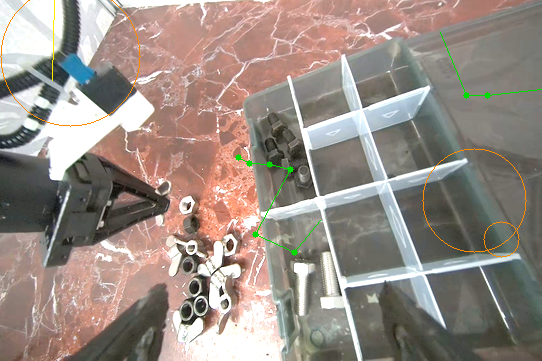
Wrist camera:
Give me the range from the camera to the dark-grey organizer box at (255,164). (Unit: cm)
Estimated at 24.8 centimetres.

